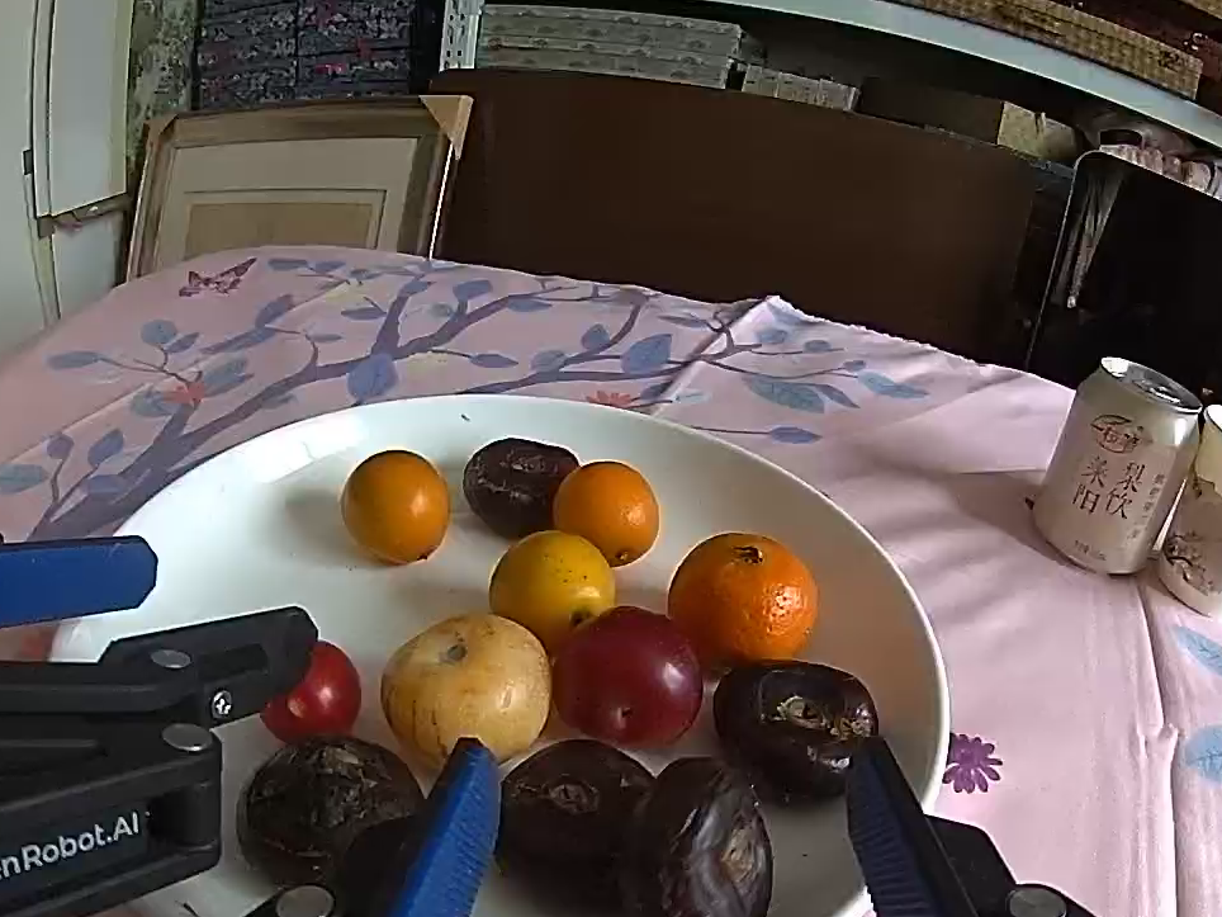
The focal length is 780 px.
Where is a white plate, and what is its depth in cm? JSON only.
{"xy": [244, 532], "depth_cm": 24.6}
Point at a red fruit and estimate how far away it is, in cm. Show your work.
Pixel: (624, 675)
Edges: (553, 676), (702, 676)
Size in pixels = 702 - 553 = 149 px
Actual size ~ 3.8 cm
Distance from the camera = focal length * actual size / size in pixels = 780 * 3.8 / 149 = 19.9 cm
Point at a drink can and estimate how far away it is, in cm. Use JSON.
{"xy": [1125, 452], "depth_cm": 29.8}
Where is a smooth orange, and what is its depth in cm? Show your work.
Pixel: (744, 594)
Edges: (668, 599), (816, 599)
Size in pixels = 816 - 668 = 148 px
Actual size ~ 4.3 cm
Distance from the camera = focal length * actual size / size in pixels = 780 * 4.3 / 148 = 22.7 cm
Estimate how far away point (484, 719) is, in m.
0.176
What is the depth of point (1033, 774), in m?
0.226
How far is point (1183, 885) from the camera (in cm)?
18.9
